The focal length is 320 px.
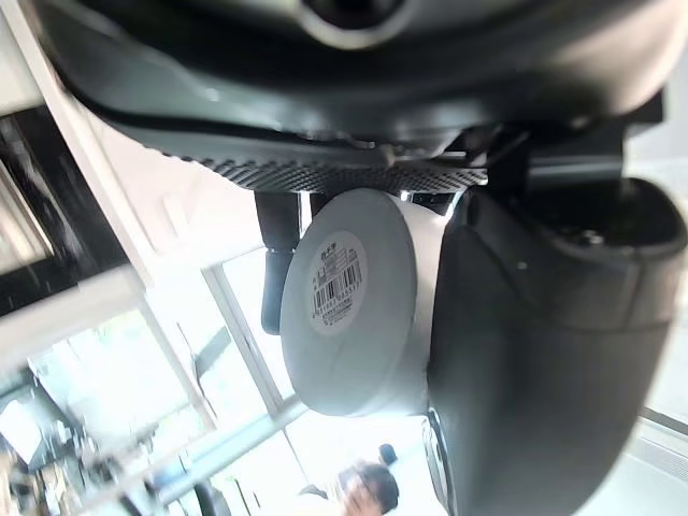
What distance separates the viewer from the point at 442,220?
0.269 feet

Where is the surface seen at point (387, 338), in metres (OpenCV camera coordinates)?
(0.007, 0.014, 0.072)

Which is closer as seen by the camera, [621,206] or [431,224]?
[621,206]

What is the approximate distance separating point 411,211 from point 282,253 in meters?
0.070

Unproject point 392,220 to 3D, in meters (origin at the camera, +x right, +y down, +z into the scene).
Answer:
(0.009, -0.013, 0.080)

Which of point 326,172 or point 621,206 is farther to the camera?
point 326,172

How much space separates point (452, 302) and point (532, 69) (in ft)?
0.124

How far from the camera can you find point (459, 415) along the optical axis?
2.41 inches

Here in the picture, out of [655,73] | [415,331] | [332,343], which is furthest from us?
[332,343]

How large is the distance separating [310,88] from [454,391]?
5.7 centimetres

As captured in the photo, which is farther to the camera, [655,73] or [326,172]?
[326,172]

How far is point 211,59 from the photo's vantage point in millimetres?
41

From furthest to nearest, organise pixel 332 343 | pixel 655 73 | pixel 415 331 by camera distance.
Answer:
pixel 332 343 → pixel 415 331 → pixel 655 73

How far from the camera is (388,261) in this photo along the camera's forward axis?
77mm

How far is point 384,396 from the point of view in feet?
0.235

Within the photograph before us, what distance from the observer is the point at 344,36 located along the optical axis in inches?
1.54

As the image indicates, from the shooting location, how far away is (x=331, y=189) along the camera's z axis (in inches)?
3.94

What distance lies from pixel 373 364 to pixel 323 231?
48 millimetres

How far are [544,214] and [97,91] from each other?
6.8 cm

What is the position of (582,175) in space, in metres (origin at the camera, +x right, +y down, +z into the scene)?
(0.034, -0.015, 0.049)

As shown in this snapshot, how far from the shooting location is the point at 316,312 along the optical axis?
0.316 feet

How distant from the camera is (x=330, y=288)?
93mm
